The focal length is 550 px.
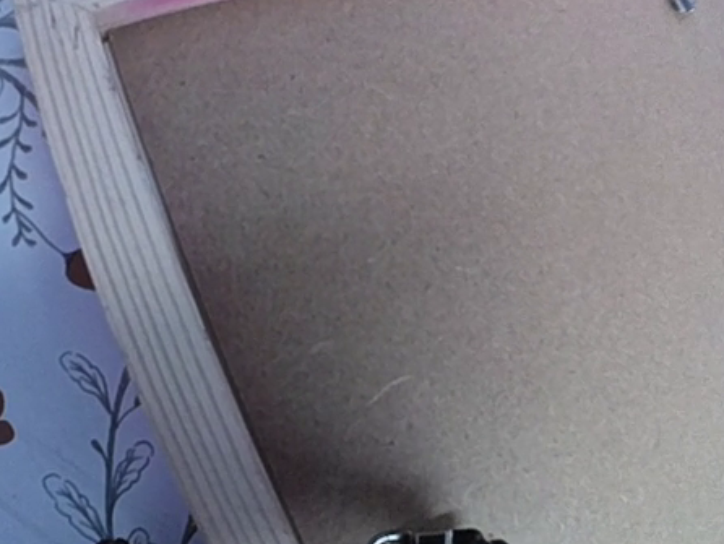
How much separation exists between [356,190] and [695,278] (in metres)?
0.10

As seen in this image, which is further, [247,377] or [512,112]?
[512,112]

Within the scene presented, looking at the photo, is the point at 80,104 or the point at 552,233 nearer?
the point at 80,104

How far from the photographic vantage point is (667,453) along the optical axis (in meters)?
0.13

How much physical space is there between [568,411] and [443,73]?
0.08 meters

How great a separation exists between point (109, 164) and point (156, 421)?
4.5cm

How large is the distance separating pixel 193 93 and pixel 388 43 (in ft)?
0.15

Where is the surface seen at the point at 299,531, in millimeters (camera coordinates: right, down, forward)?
(-11, 49, 96)

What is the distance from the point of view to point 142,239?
0.09 metres

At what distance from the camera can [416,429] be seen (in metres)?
0.10

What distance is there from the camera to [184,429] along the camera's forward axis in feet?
0.28

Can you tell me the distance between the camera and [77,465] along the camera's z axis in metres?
0.09

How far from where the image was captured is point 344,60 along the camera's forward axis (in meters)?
0.11

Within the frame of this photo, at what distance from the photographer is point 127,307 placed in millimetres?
88

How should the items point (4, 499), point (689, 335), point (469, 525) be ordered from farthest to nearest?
point (689, 335)
point (469, 525)
point (4, 499)

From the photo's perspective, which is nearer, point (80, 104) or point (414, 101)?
point (80, 104)

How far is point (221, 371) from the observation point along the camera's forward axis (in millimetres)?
92

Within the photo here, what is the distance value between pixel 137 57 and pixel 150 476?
0.270 ft

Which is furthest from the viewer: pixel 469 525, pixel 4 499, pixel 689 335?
pixel 689 335

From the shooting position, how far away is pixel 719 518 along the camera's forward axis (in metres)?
0.14

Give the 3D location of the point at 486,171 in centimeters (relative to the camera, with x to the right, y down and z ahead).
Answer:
(2.7, -2.2, 11.7)

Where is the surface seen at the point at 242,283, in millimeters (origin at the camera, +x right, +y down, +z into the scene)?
(-22, 2, 98)

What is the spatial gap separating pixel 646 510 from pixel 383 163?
111mm
